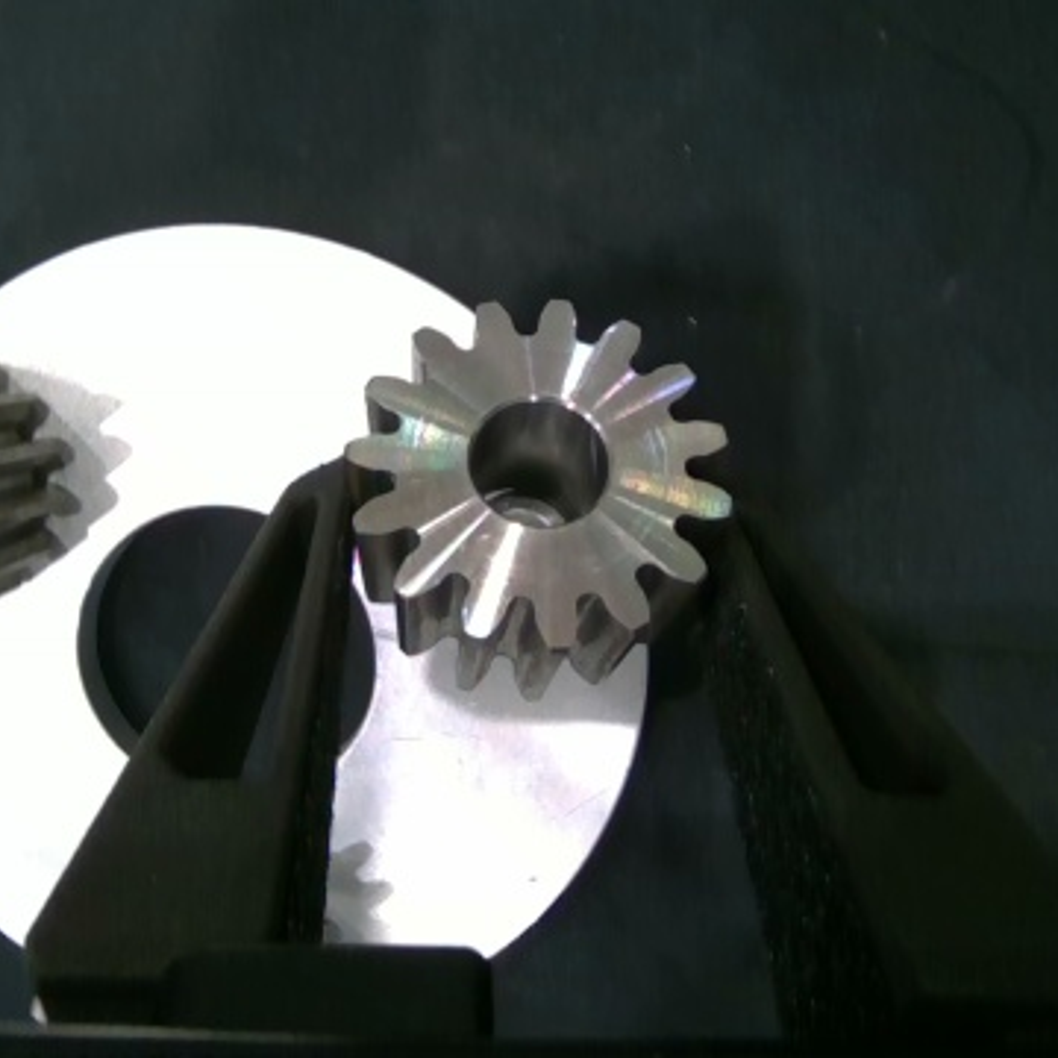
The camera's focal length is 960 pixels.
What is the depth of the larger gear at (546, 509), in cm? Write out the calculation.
Actual span ≈ 4.0 cm
Endpoints: (407, 379), (662, 618)
Apparent span = √((662 − 407)² + (618 − 379)²) = 349 px
Depth = focal length × actual span ÷ apparent span = 960 × 4.0 ÷ 349 = 11.0 cm
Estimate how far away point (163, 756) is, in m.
0.08
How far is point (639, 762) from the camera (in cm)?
16.1
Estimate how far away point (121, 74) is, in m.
0.15
